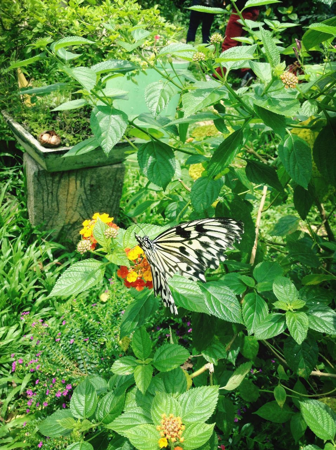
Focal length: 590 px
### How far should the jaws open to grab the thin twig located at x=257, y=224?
Around 0.3 centimetres across.

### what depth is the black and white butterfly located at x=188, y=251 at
43.0 centimetres from the camera.

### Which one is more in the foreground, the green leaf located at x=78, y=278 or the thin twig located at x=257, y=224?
The green leaf is in front.

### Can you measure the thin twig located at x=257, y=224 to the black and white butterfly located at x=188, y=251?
The distance is about 12.4 centimetres.

